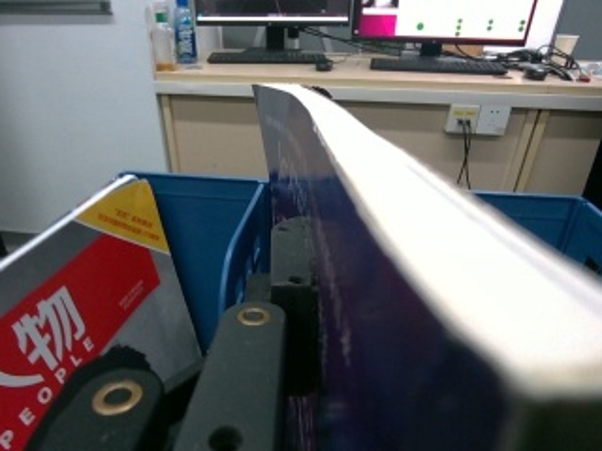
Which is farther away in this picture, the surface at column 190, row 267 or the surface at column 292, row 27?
surface at column 292, row 27
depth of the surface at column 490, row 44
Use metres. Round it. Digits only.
1.5
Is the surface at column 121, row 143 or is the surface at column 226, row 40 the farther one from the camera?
surface at column 226, row 40
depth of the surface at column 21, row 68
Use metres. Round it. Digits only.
1.3
